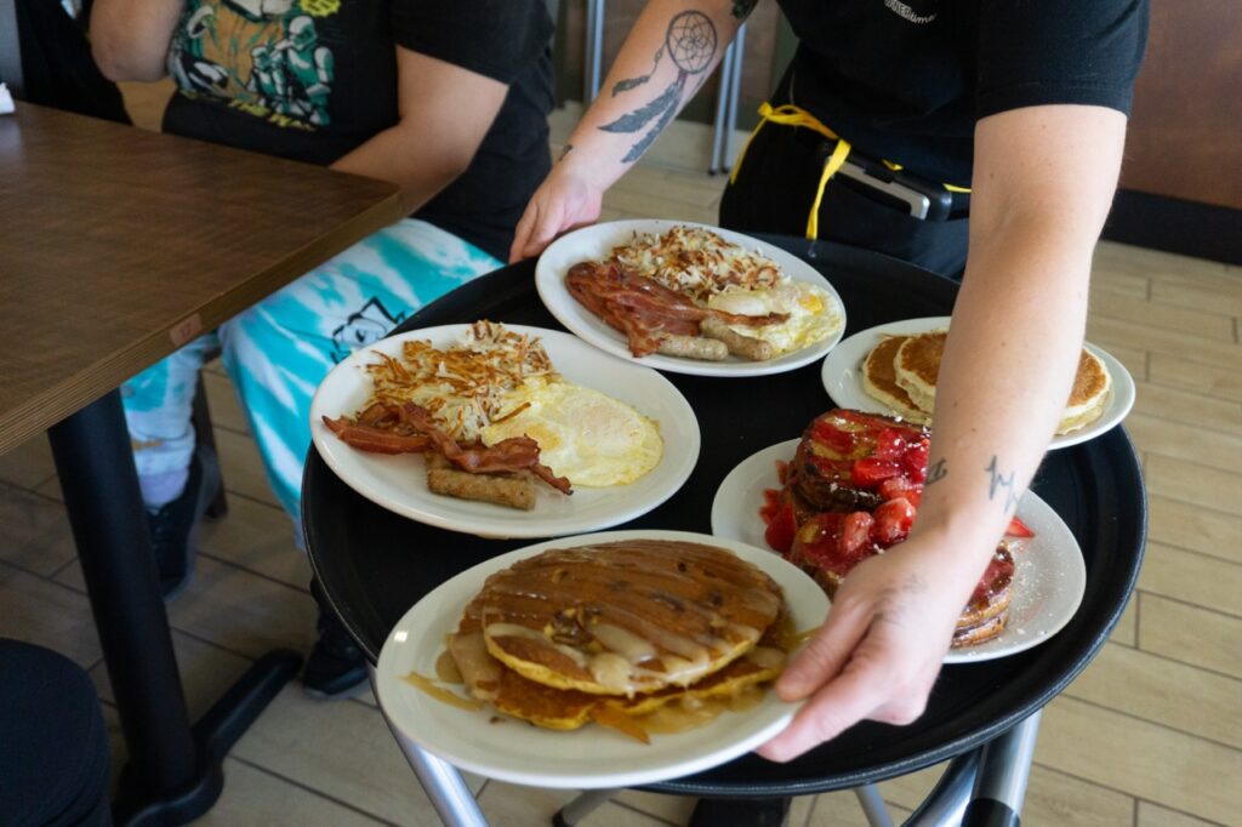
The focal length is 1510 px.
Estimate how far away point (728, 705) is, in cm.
91.9
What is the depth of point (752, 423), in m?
1.267
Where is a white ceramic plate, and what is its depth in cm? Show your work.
Position in the image: (587, 742)
Edges: (382, 702), (796, 706)
Size in the image = √((796 - 382)² + (706 - 702)²) = 414 px
Actual size ≈ 24.7 cm
Distance from the camera = focal length × actual size / size in the image = 1510 × 24.7 / 414 = 90.1 cm
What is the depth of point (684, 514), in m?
1.150
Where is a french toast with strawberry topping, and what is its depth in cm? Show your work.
Position in the image: (870, 508)
Edges: (795, 454), (1006, 608)
Size in the image = √((1006 - 795)² + (608 - 454)²) = 261 px
Actual size ≈ 18.9 cm
Distance from the camera = focal length × actual size / size in the image = 1510 × 18.9 / 261 = 109.3 cm
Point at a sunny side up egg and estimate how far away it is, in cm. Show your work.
Position in the image: (581, 433)
Edges: (506, 400), (659, 458)
Size in the image = √((659 - 506)² + (458 - 400)²) = 164 px
Actual size ≈ 13.3 cm
Distance from the camera = focal length × actual size / size in the image = 1510 × 13.3 / 164 = 122.5 cm
